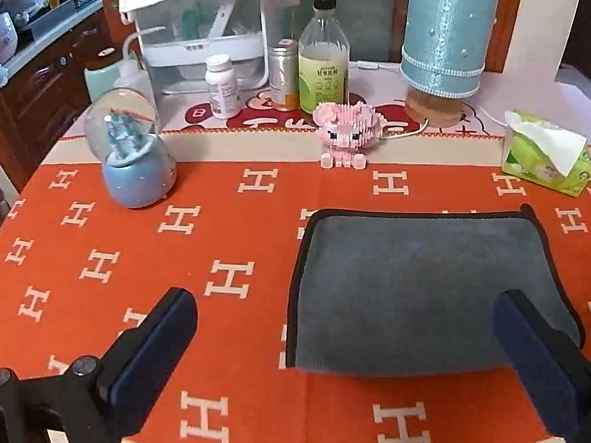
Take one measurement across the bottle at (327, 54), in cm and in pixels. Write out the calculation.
Physical size: about 6.9 cm
Edge pixels: (299, 54), (349, 54)
Size in the image = 349 - 299 = 50 px
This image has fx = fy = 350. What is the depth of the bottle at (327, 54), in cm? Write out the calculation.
Distance from the camera = focal length * physical size / size in the image = 350 * 6.9 / 50 = 48.3 cm
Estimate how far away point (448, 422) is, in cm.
25.0
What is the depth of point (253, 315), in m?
0.323
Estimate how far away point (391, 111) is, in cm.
57.7
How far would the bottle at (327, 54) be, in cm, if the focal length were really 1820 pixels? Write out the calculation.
Distance from the camera = focal length * physical size / size in the image = 1820 * 6.9 / 50 = 251.2 cm
